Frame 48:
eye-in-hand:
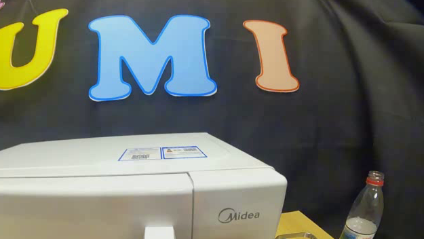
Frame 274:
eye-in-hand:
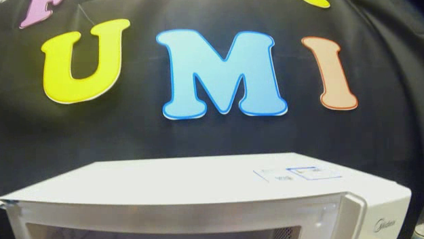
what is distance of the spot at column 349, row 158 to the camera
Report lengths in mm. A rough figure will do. 583 millimeters
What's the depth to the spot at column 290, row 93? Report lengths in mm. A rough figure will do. 604 millimeters
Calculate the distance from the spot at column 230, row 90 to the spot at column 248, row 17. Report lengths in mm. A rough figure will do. 305 millimeters
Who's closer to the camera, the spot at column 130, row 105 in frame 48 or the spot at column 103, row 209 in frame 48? the spot at column 103, row 209 in frame 48
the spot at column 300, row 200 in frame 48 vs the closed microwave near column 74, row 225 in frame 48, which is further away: the spot at column 300, row 200 in frame 48
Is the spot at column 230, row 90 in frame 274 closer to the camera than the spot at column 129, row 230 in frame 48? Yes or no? no
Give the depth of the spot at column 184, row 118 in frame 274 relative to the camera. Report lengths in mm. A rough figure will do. 571 millimeters
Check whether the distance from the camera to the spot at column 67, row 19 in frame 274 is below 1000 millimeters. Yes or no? yes
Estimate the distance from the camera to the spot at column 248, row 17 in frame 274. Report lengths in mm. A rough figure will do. 640 millimeters
